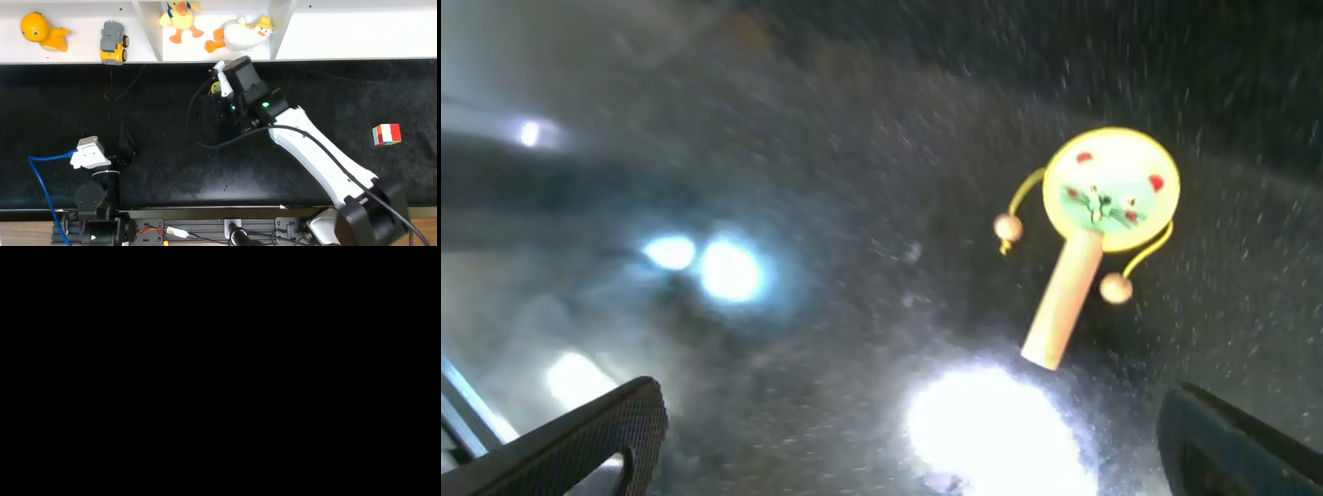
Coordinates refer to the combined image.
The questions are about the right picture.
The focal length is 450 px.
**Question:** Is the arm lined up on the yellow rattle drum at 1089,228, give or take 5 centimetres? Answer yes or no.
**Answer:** no

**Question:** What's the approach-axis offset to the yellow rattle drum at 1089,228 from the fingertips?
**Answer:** Roughly 0.088 metres.

